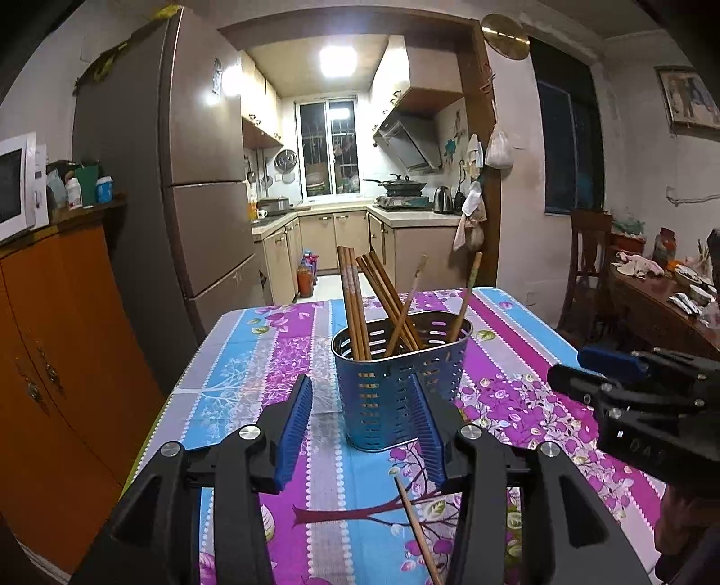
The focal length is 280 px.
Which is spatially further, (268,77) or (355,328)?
(268,77)

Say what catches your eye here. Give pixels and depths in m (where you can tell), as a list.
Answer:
- holder (401, 383)
- loose chopstick (416, 531): 0.202 m

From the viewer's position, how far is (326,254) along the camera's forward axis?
3.207 metres

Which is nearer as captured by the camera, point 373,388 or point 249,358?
point 373,388

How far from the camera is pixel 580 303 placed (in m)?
1.482

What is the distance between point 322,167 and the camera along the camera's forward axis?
330.9cm

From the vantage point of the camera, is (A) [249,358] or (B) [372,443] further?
(A) [249,358]

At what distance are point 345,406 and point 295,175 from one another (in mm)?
3478

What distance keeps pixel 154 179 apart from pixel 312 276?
7.432 ft

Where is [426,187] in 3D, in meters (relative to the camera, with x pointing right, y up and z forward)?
(0.609, 1.069, 2.289)

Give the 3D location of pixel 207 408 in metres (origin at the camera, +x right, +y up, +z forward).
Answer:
(-0.242, -0.164, 0.376)

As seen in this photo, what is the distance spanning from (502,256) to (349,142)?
272.4 centimetres

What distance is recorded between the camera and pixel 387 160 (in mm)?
3124

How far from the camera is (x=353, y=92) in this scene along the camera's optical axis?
2.790 m

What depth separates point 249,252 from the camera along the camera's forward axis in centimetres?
118.7

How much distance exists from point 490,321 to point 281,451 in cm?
59.0

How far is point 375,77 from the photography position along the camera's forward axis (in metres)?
2.197

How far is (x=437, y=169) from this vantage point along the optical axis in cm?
204.5
